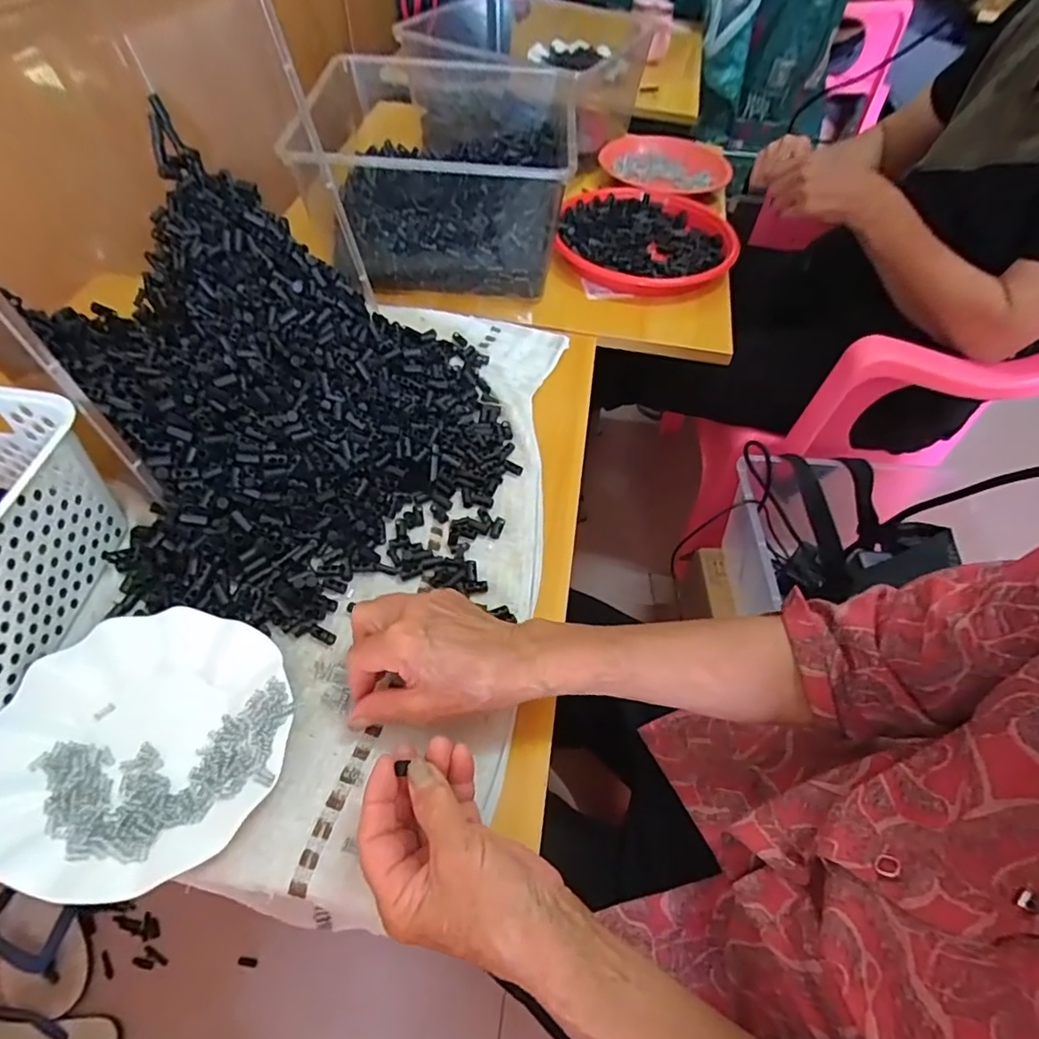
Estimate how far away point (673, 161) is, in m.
0.906
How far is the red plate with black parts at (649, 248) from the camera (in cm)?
78.1
